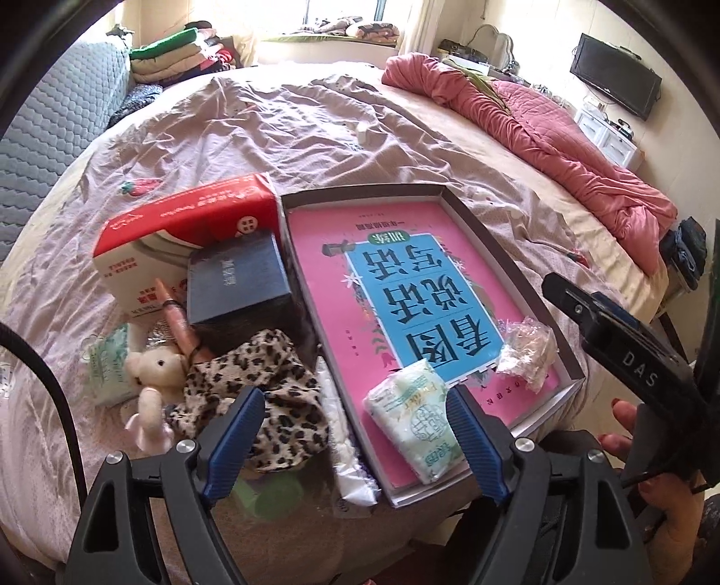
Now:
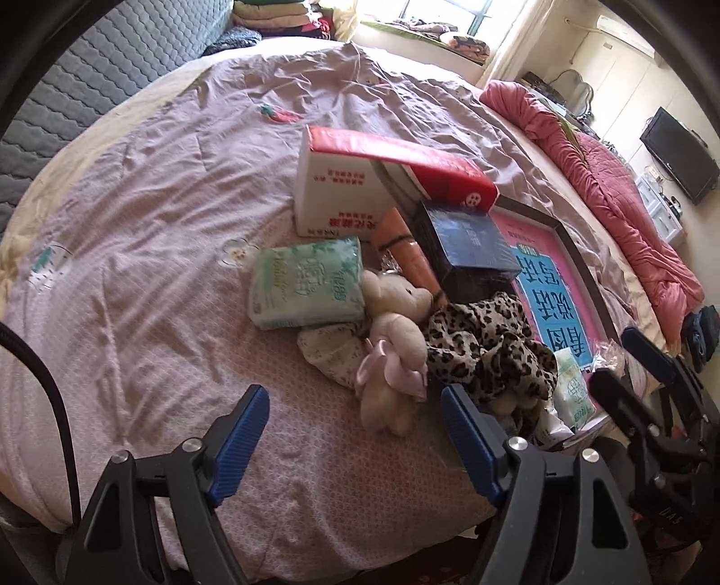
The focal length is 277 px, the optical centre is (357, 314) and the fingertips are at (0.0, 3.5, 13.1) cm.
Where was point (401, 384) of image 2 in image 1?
[150, 451]
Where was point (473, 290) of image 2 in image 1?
[244, 332]
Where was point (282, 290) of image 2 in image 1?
[99, 378]
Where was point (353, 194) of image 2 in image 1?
[137, 274]
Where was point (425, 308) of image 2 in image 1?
[175, 374]
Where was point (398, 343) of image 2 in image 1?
[139, 417]
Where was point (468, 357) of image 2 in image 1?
[190, 424]
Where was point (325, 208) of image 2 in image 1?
[127, 293]
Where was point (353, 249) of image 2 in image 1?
[124, 335]
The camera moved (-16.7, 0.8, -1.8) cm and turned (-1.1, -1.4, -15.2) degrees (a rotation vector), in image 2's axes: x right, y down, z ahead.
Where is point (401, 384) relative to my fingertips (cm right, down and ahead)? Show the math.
Same point in image 1: (150, 451)
Lens distortion: too large to triangulate
Estimated depth ≈ 14.4 cm
Right of the camera = (x − centre x) × depth ÷ focal length = (401 − 357) × 14.4 ÷ 277 = 2.3 cm
Down from the camera = (y − centre y) × depth ÷ focal length = (384 − 314) × 14.4 ÷ 277 = 3.6 cm
Offset = (right, down, depth) − fingertips = (2.3, 3.6, 14.4) − (0.0, 3.5, 13.1) = (2.3, 0.1, 1.3) cm
Between the fingers? maybe
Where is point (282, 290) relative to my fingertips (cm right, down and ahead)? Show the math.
Same point in image 1: (99, 378)
Lens distortion: too large to triangulate
Estimated depth ≈ 17.0 cm
Right of the camera ≈ -4.7 cm
Down from the camera ≈ -1.6 cm
Offset = (right, down, depth) − fingertips = (-4.7, -1.6, 17.0) − (0.0, 3.5, 13.1) = (-4.7, -5.1, 3.9) cm
Between the fingers? no
